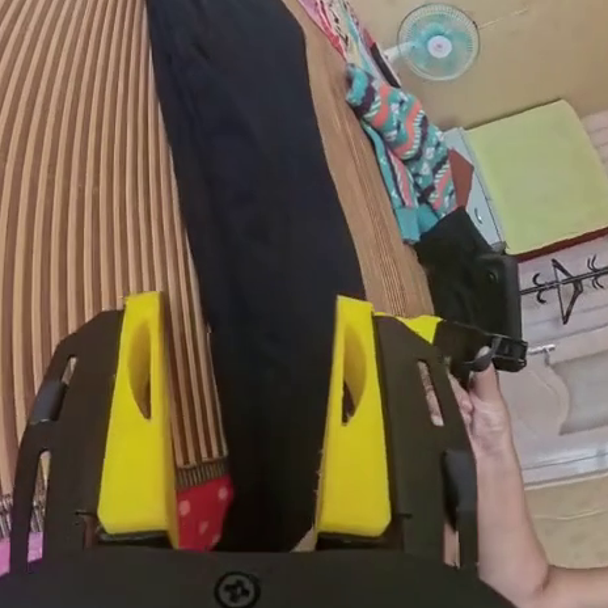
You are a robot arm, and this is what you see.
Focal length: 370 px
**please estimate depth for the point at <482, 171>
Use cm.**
Roughly 274 centimeters

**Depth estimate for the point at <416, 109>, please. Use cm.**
Roughly 103 centimeters

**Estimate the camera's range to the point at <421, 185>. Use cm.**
Roughly 104 centimeters

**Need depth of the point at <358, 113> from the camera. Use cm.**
Roughly 88 centimeters

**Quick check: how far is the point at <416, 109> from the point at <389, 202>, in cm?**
Roughly 39 centimeters

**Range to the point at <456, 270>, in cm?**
Roughly 111 centimeters

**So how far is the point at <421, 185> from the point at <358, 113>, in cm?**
Roughly 30 centimeters

